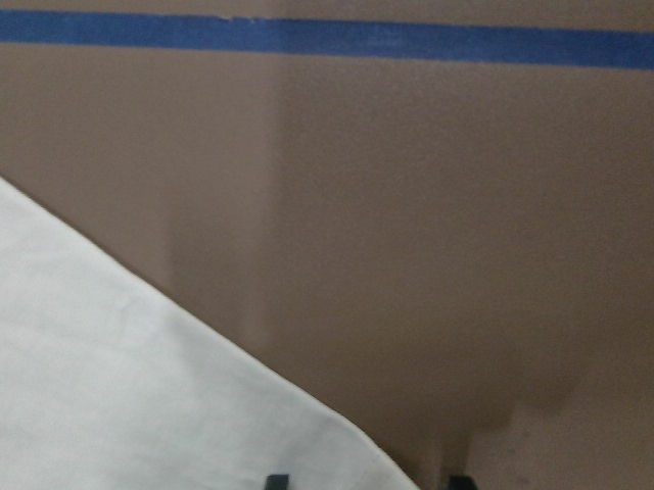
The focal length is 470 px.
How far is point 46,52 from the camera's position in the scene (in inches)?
5.99

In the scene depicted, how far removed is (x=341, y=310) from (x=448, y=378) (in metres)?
0.042

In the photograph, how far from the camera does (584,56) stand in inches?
5.37

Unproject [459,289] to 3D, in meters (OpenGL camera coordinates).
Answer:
(0.042, -0.015, -0.151)

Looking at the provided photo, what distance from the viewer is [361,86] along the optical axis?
0.144 meters

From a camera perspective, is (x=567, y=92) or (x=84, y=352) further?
(x=84, y=352)

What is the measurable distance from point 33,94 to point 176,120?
49 millimetres

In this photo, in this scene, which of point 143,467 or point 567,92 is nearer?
point 567,92

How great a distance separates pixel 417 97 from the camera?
0.143 meters

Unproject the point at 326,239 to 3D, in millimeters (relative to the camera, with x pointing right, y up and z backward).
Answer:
(-1, 1, -153)

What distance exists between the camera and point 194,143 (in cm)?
15.2

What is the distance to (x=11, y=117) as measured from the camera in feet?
0.515

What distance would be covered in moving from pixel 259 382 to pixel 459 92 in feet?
0.372

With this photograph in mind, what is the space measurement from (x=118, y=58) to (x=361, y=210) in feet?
0.300

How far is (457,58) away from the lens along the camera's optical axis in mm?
140

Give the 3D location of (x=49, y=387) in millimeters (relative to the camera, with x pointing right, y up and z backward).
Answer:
(-100, -52, -169)

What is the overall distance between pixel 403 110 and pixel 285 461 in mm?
123

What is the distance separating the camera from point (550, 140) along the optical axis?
0.462 feet

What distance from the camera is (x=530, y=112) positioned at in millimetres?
140

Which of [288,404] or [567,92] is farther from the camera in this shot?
[288,404]

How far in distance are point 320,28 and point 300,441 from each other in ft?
0.440
